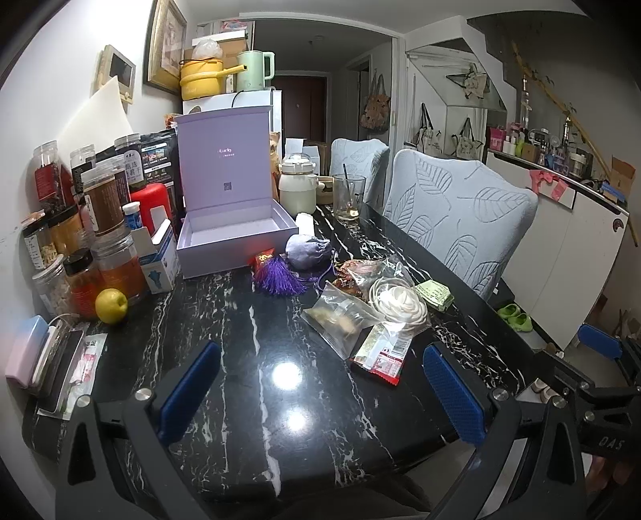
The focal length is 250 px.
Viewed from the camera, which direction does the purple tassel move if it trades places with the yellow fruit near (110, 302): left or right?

left

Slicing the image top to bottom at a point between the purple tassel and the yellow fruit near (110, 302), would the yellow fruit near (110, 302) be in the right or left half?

left

